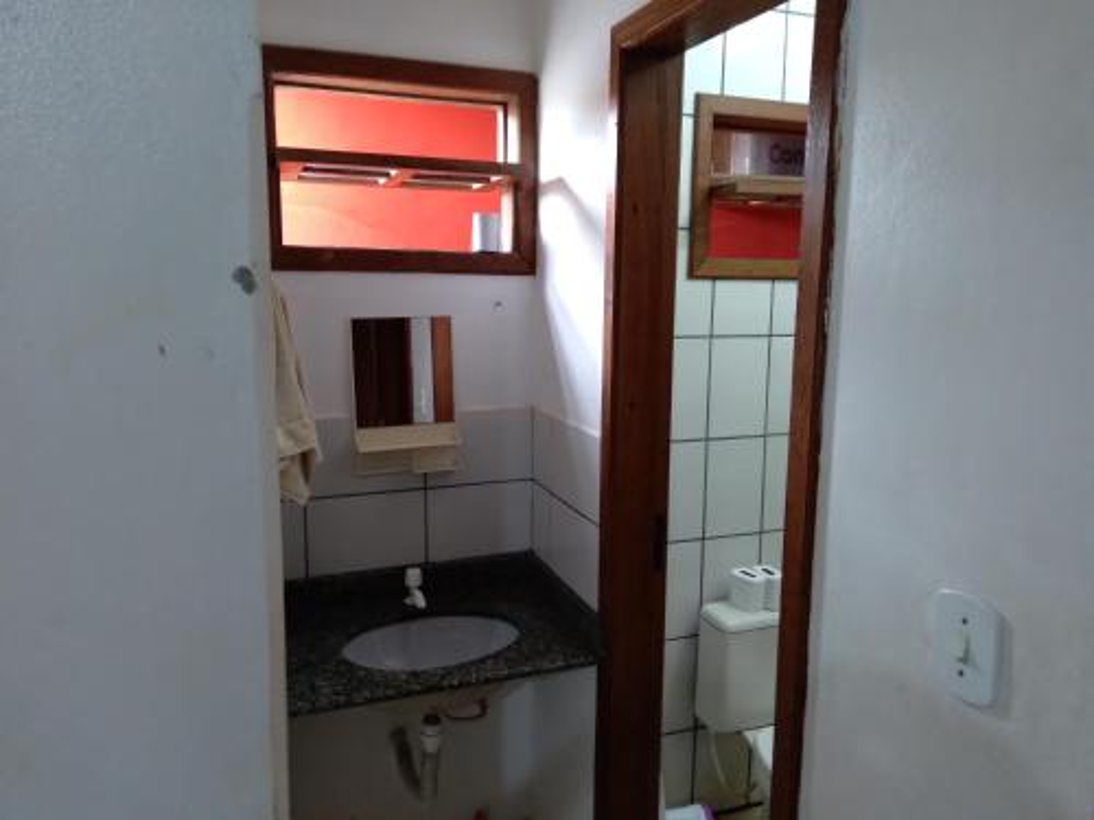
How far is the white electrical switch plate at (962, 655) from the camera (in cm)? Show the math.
Opposite edges: (969, 593), (965, 703)
Physical span: about 10.2 cm
Span in the image = sqrt((969 - 965)^2 + (703 - 593)^2) = 110 px
Focal length: about 810 px
Distance from the camera = focal length * physical span / span in the image = 810 * 10.2 / 110 = 75.1 cm
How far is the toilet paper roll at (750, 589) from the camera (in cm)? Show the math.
Opposite edges: (747, 566), (747, 611)
Physical span: about 10.7 cm
Span in the image = 611 - 566 = 45 px
Distance from the camera = focal length * physical span / span in the image = 810 * 10.7 / 45 = 192.6 cm
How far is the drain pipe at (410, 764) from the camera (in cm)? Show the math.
Opposite edges: (426, 713), (426, 799)
Physical span: about 18.8 cm
Span in the image = 799 - 713 = 86 px
Distance from the camera = focal length * physical span / span in the image = 810 * 18.8 / 86 = 177.1 cm
